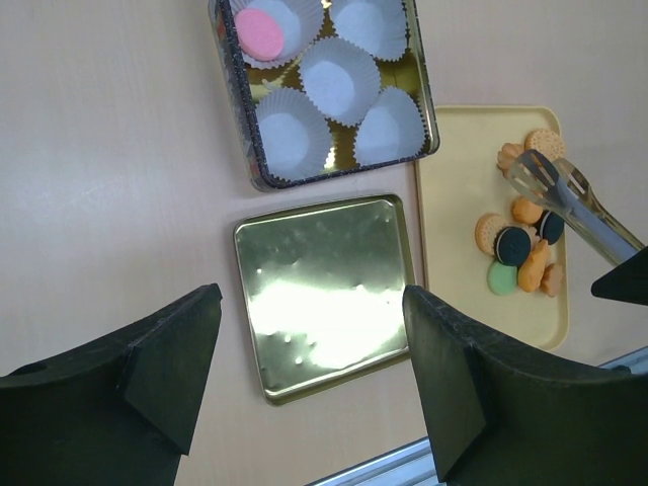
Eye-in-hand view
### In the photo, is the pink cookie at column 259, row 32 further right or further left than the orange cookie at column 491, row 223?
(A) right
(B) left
(B) left

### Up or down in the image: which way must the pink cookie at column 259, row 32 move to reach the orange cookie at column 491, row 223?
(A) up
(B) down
(B) down

